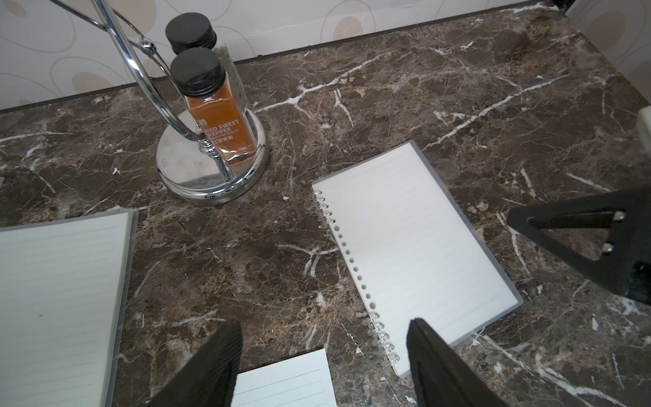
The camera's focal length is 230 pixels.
The small notebook @ <426, 270> width? Use m. -> 0.152
